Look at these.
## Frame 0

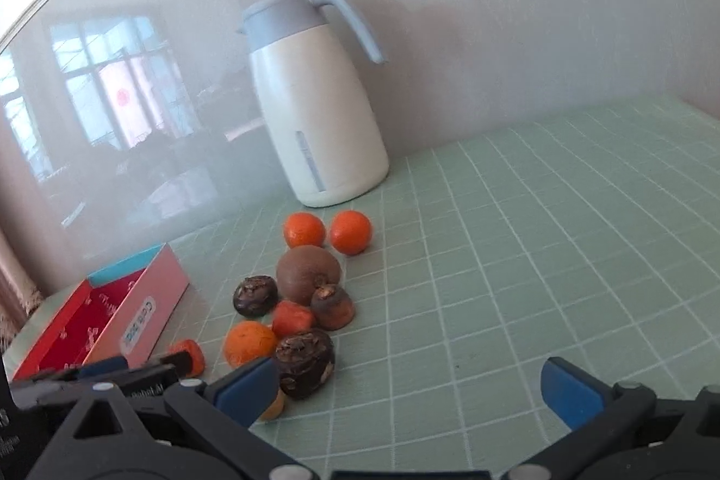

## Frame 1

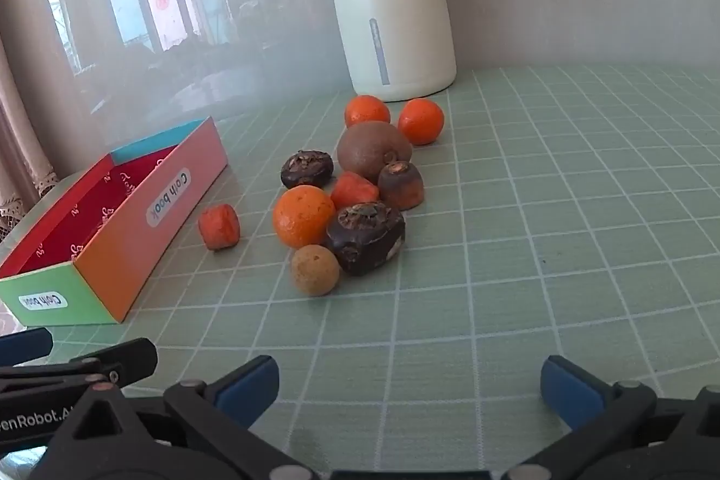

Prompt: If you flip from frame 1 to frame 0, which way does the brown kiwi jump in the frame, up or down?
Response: down

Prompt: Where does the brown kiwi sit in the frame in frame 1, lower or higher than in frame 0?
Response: higher

